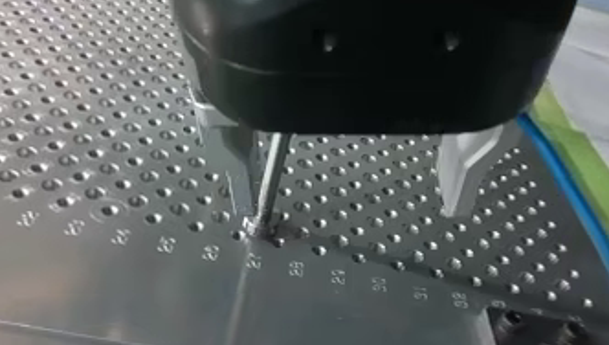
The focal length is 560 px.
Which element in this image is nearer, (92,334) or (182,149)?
(92,334)

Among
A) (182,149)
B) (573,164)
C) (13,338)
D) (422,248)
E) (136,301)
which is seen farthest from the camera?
(573,164)

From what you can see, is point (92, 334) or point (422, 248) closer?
point (92, 334)

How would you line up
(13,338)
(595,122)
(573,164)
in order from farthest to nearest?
1. (595,122)
2. (573,164)
3. (13,338)

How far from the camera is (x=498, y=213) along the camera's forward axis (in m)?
0.33

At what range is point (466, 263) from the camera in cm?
28.6

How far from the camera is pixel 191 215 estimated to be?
0.27 meters

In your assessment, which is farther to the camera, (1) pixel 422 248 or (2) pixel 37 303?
(1) pixel 422 248

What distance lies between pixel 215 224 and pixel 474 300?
0.424 ft

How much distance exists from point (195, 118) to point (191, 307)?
14.4cm

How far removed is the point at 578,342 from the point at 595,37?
57.6 cm

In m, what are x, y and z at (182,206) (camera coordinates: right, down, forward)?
(-0.060, 0.017, 0.274)

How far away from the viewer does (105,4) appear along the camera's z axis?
43.8cm

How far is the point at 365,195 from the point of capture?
316mm

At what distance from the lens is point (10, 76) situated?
329 millimetres

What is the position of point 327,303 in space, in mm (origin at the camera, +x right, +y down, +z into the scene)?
(10, 58, 244)

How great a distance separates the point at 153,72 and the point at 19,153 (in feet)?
0.38

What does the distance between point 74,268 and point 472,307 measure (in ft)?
0.58

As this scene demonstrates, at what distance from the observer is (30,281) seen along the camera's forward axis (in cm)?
21.9

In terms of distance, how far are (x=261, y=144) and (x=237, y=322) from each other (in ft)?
0.42

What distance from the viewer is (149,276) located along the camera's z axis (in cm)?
23.4

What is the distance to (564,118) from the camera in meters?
0.46

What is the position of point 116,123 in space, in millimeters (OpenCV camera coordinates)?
(-106, -27, 315)
